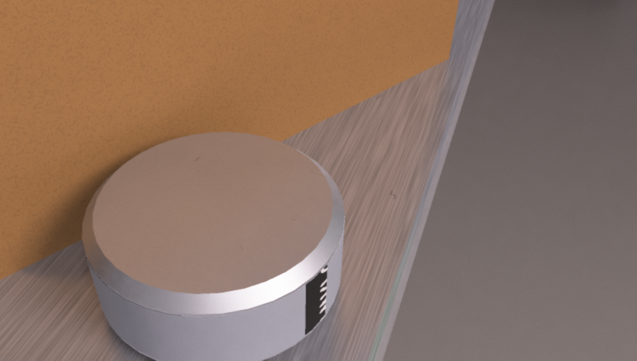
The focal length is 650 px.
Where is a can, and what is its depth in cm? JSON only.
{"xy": [215, 247], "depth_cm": 19.7}
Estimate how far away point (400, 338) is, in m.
1.114
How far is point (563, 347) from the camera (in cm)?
110.8
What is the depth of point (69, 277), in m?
0.232
